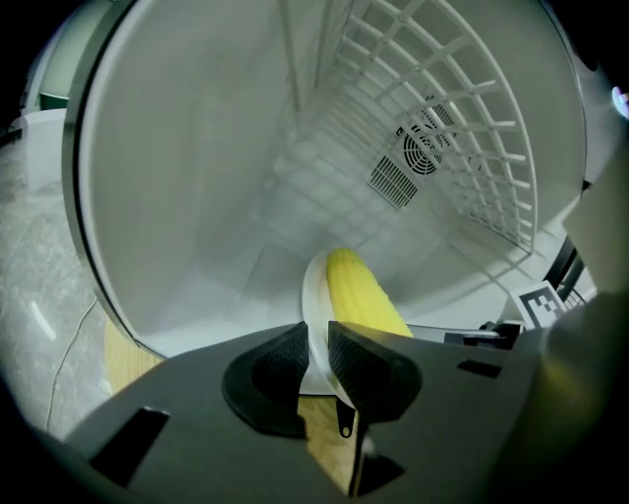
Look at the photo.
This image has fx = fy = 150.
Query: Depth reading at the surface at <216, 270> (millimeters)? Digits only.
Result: 121
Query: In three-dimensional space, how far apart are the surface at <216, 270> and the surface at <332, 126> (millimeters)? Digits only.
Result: 226
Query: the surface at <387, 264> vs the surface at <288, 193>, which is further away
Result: surface at <387, 264>
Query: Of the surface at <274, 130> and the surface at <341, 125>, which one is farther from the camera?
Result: surface at <341, 125>
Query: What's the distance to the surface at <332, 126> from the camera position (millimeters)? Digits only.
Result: 169
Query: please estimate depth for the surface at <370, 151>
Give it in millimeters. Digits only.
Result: 188
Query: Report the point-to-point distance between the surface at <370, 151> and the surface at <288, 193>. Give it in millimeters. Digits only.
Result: 138
